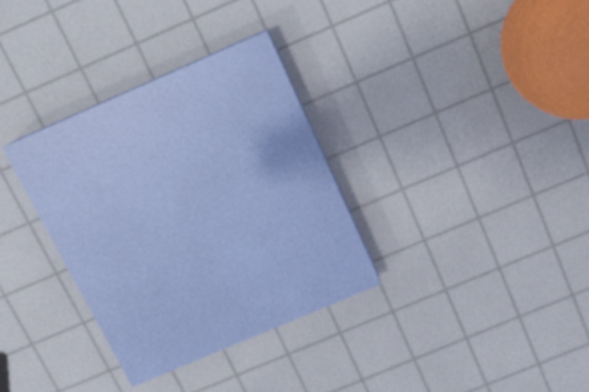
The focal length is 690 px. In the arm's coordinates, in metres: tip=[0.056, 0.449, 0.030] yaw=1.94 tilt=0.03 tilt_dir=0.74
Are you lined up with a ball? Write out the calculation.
Ball: pixel (583, 41)
Where the gripper would land: (310, 184)
Offset right in the picture ~ 0.062 m
Offset up in the picture ~ 0.044 m
Picture right, in the arm's axes = (cos(yaw), sin(yaw)) = (cos(1.94), sin(1.94)) = (-0.361, 0.933)
Picture up, in the arm's axes = (-sin(yaw), cos(yaw)) = (-0.933, -0.361)
Move = offset right * picture right + offset up * picture up = 0.062 * (-0.361, 0.933) + 0.044 * (-0.933, -0.361) = (-0.063, 0.042) m
New position = tip + move = (0.056, 0.449) + (-0.063, 0.042) = (-0.007, 0.491) m
Distance to move = sqrt((-0.063)**2 + 0.042**2) = 0.076 m
Lined up (within 0.02 m)? 0.076 >= 0.02, so no
